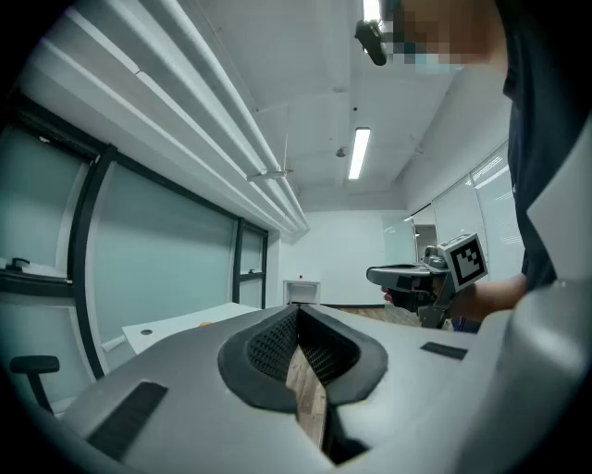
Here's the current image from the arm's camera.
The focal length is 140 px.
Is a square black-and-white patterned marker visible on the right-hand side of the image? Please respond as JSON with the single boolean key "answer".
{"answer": true}
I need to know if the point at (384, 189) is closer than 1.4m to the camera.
No
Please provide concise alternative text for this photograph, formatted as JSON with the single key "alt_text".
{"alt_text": "Wide-angle view from a gripper in a white-walled room, with a person at the right holding a handheld device."}
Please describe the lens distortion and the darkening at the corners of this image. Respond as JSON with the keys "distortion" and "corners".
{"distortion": "strong wide-angle, fisheye-like curvature", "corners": "dark, nearly black vignetting"}
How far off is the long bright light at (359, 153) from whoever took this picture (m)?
1.95m
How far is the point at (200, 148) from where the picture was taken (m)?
0.90m
